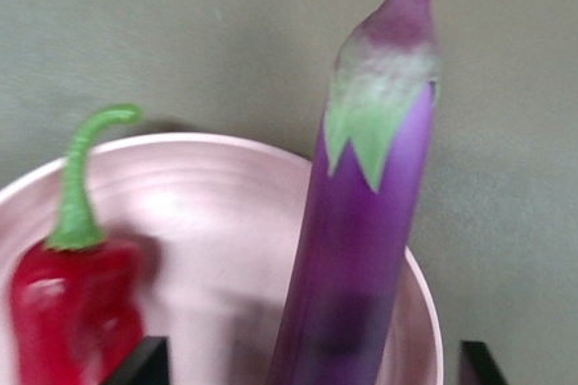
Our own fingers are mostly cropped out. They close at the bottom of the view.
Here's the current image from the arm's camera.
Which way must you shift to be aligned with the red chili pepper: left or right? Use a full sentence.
The red chili pepper is positioned to the gripper's left.
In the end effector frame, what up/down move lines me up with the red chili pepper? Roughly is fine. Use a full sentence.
The gripper's vertical error to the red chili pepper, expressed in its own frame, is 2 cm up.
